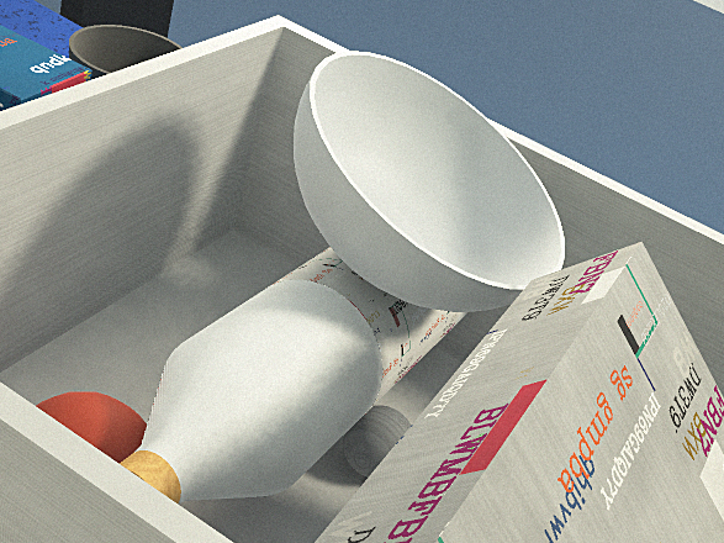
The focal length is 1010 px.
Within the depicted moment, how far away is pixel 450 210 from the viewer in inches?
24.53

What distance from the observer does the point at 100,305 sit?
0.646m

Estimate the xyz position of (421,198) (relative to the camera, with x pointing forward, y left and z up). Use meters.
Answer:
(0.623, -0.036, 0.045)

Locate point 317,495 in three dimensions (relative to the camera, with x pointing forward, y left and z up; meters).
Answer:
(0.574, 0.025, -0.128)

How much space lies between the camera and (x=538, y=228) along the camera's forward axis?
59.6 cm

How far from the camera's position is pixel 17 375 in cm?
58.3

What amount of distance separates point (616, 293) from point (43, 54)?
365mm

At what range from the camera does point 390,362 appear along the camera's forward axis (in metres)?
0.545

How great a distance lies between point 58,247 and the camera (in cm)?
57.1

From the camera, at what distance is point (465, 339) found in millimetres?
706

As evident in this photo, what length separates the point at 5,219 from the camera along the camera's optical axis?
0.515 meters
